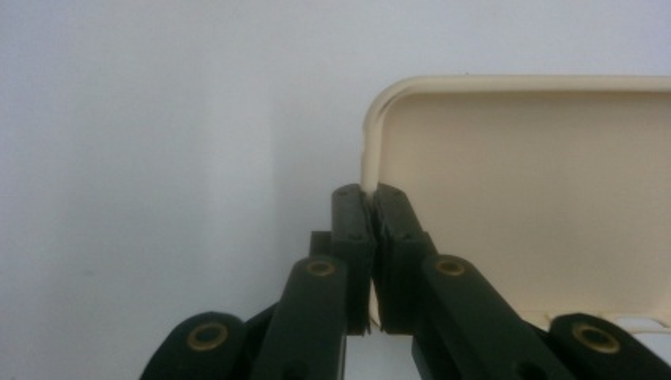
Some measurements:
**What's the range from the camera to the beige case at pixel 538,198? Tell me briefly.**
Looks like 9.2 centimetres.

**Would you say pixel 429,341 or pixel 84,364 is farther from the camera? Tell me briefly.**
Looks like pixel 84,364.

**Can you tell how far pixel 216,300 is from the camera? Tell me briefly.**
Depth: 14.6 centimetres.

**Which of pixel 307,176 or pixel 434,311 is the shorter distance from the camera? Tell me briefly.**
pixel 434,311

